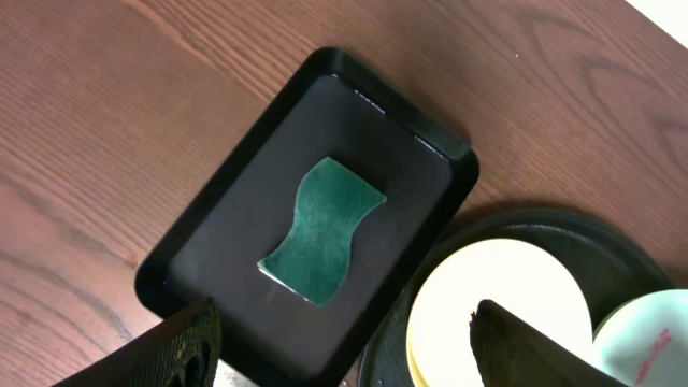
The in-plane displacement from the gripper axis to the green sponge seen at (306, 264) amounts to 3.3 cm to the left and 11.3 cm down.
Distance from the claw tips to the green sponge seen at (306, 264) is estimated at 20.7 cm.
